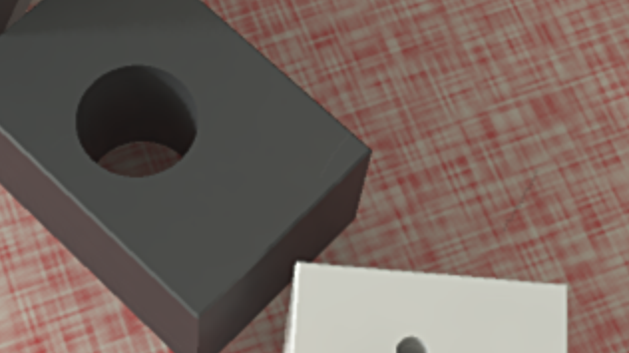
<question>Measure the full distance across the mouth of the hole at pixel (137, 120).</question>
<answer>About 2.1 cm.</answer>
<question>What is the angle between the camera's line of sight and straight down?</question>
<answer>About 23 degrees.</answer>
